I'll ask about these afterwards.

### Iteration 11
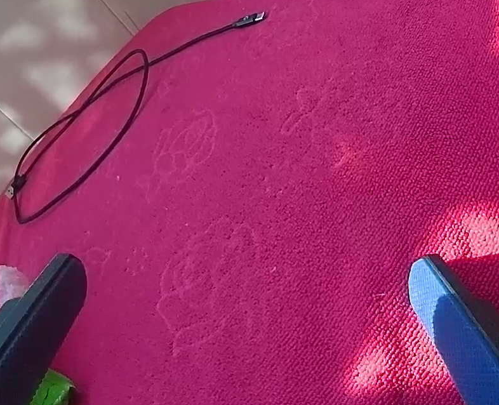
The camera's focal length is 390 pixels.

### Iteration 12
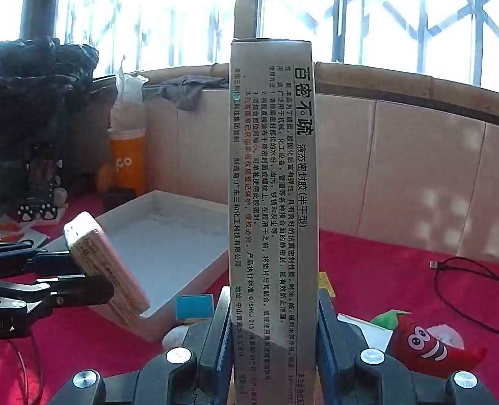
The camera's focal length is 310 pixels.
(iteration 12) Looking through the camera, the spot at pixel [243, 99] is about 3.6 inches away.
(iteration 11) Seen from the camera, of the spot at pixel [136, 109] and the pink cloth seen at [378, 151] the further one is the spot at pixel [136, 109].
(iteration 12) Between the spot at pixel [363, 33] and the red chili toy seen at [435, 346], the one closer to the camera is the red chili toy seen at [435, 346].
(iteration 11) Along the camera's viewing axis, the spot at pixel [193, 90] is 10.8 inches out.
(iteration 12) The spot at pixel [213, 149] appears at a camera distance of 24.9 inches.
